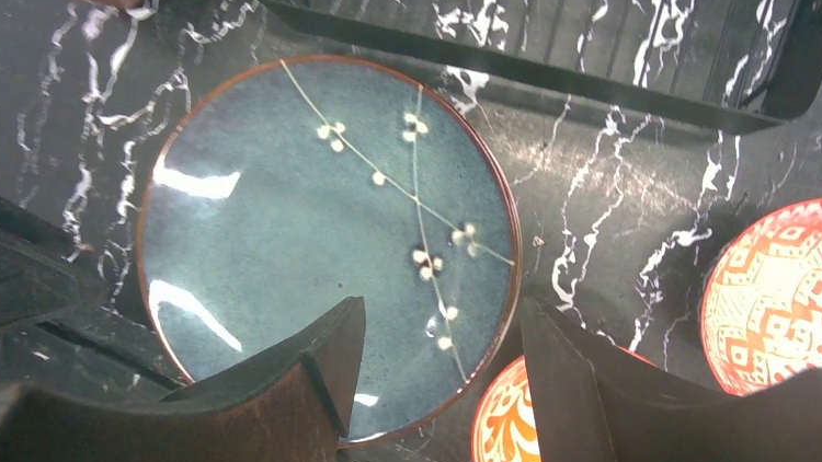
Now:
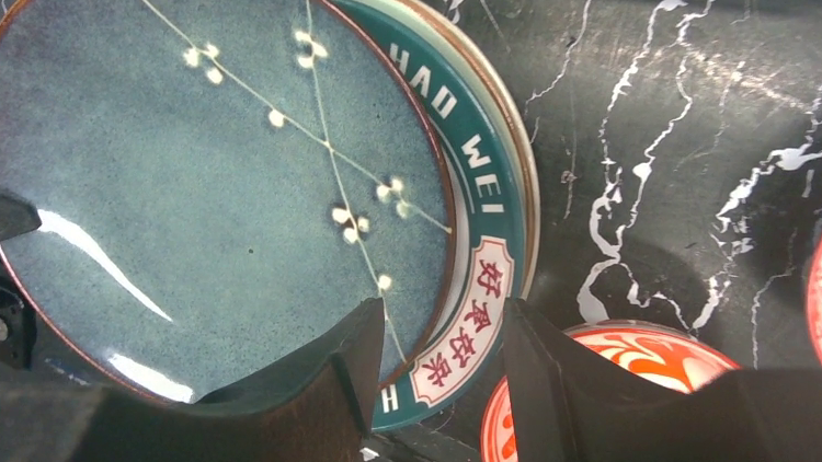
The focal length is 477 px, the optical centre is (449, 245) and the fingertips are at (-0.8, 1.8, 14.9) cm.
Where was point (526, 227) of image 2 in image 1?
[516, 273]
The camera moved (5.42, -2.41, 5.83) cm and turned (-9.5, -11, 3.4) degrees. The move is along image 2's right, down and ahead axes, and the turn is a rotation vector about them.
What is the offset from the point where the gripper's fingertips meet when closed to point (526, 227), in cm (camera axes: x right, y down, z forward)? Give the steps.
Match in image 1: (516, 273)
Lens distortion: small
Corrected for the turn = (516, 273) rotated by (9.5, 11, -3.4) degrees = (613, 186)
Shift in x = 613 - 526 = 87 px
Pixels from centre = 613 - 449 = 164 px
Depth = (focal length × move right - pixels from centre × move ahead) / shift = (477 × 5.42 - 164 × 5.83) / 87 = (2585.34 - 956.12) / 87 = 1629.22 / 87 = 18.7 cm
Right of the camera = (x - centre x) × depth / focal length = (526 - 449) × 18.7 / 477 = 3.0 cm
Down from the camera = (y - centre y) × depth / focal length = (227 - 245) × 18.7 / 477 = -0.7 cm
From the fingertips = (right, down, depth) - fingertips = (3.0, -0.7, 18.7) - (-0.8, 1.8, 14.9) = (3.8, -2.5, 3.8) cm
Between the fingers? no
